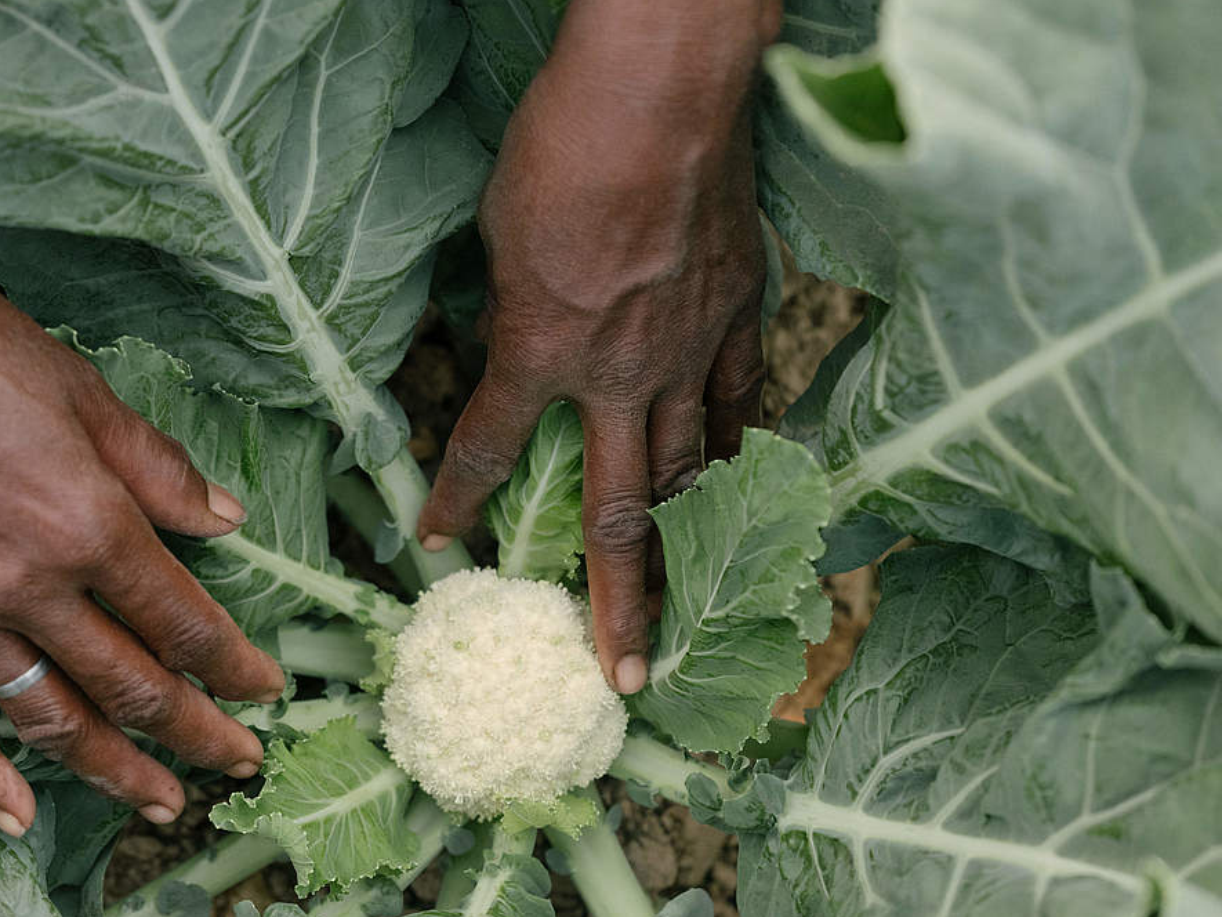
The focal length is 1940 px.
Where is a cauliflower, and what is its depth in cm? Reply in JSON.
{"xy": [499, 695], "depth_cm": 48.6}
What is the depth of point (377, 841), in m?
0.49
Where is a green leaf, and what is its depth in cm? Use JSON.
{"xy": [265, 492], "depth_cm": 50.3}
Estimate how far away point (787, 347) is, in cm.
63.6
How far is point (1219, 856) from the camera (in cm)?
36.8
